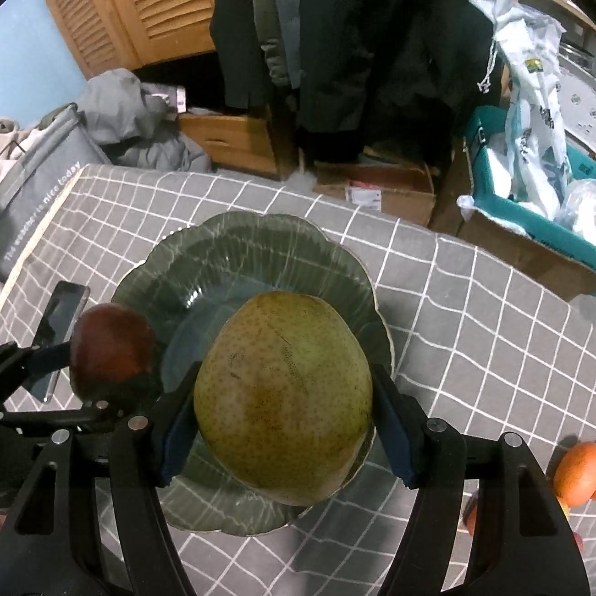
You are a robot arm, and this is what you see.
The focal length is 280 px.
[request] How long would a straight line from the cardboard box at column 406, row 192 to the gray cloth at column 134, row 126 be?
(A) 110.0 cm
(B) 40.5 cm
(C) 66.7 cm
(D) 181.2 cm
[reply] C
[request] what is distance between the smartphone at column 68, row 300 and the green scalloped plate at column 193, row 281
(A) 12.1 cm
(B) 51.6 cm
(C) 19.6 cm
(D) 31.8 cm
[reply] C
